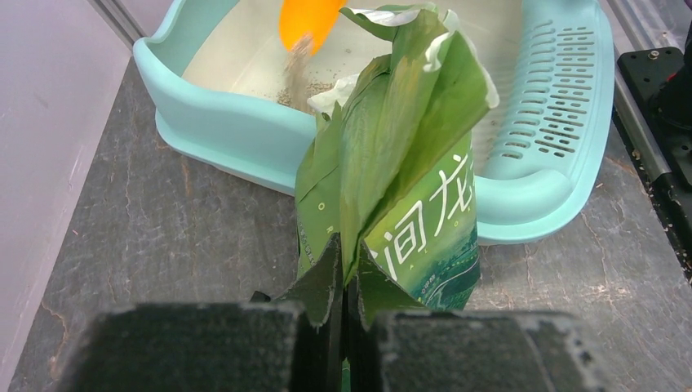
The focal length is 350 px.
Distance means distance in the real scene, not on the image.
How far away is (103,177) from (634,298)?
655 mm

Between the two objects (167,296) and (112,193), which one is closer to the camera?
(167,296)

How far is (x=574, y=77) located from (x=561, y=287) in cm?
20.2

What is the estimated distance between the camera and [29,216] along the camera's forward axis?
433 mm

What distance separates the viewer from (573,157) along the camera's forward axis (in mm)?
290

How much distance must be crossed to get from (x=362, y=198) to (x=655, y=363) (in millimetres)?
351

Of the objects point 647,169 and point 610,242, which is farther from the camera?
point 647,169

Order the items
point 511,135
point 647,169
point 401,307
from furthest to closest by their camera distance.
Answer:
1. point 647,169
2. point 511,135
3. point 401,307

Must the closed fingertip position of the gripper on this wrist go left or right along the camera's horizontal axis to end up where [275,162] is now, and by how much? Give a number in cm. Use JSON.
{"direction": "left", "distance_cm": 7.0}

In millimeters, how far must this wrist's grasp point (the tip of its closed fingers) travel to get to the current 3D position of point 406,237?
47

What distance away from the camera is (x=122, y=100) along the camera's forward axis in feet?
1.846

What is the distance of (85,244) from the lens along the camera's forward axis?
44.9 centimetres

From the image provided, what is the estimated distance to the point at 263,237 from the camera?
1.371ft

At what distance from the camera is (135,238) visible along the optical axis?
0.443m

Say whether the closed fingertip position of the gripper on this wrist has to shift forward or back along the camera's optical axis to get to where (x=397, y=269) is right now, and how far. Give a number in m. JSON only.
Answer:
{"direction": "forward", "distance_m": 0.041}

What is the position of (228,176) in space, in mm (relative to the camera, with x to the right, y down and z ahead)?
(-163, -26, 464)

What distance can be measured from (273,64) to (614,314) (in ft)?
1.728

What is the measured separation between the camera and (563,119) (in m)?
0.308

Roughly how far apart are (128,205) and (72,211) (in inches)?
3.29

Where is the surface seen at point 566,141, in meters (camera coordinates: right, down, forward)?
(0.183, -0.047, 0.298)

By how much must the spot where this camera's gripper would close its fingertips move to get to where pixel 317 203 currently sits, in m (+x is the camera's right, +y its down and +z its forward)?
(-0.015, -0.015, 0.021)

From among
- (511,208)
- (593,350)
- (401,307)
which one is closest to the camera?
(593,350)

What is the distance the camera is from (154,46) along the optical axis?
0.350m

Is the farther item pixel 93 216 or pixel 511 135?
pixel 93 216

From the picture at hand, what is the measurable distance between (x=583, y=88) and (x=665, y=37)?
0.881ft

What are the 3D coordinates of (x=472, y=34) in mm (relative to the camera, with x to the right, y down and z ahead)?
(161, -215, 465)

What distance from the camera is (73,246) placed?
45.1 cm
